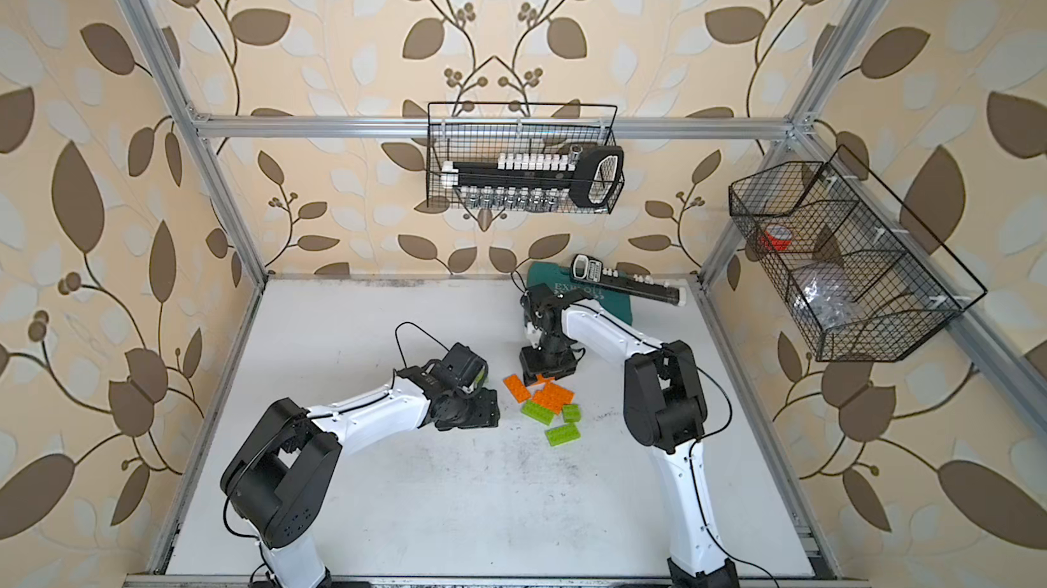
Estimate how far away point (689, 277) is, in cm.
125.2
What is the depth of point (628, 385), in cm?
63.0
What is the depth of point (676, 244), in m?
1.183
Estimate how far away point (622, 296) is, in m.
1.128
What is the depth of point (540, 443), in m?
0.941
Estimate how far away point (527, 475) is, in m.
0.901
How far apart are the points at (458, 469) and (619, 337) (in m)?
0.419
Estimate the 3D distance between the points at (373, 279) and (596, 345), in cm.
69.7
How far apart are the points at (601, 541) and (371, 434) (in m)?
0.513
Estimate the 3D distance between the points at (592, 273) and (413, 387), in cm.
67.0
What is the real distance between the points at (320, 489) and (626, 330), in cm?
46.7
